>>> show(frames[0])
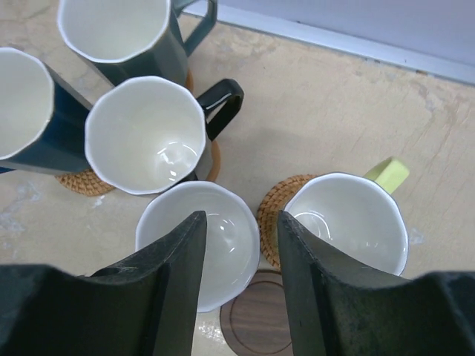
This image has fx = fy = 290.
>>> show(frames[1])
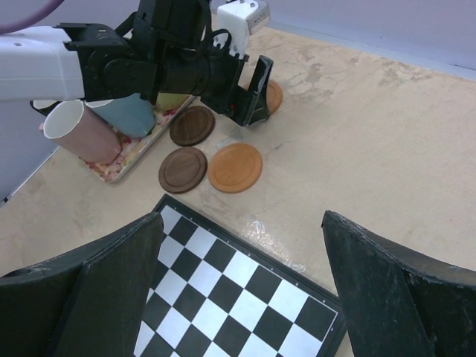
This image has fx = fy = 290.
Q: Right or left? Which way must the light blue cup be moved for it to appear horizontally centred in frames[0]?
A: Right
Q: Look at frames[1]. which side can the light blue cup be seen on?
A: Left
